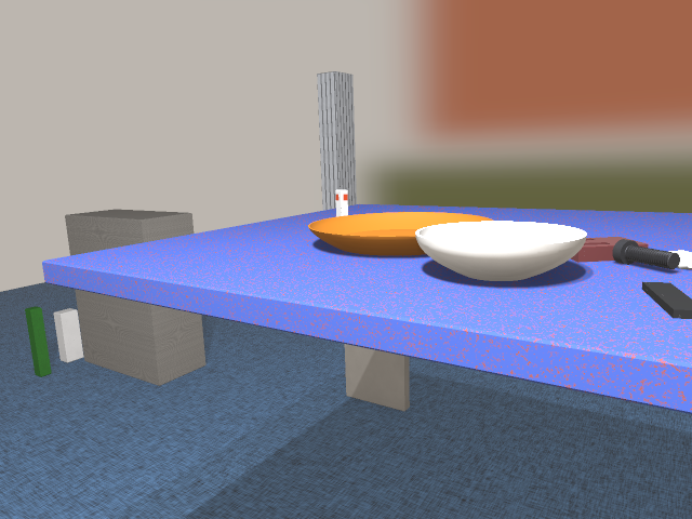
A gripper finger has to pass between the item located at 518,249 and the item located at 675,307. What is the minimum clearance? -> 0.055 m
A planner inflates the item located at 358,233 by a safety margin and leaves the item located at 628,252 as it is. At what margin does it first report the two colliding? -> 0.139 m
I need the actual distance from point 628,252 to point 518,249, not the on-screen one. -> 0.169 m
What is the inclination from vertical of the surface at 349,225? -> 52 degrees
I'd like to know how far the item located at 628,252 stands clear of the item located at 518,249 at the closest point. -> 0.054 m
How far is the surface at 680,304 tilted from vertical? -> 90 degrees
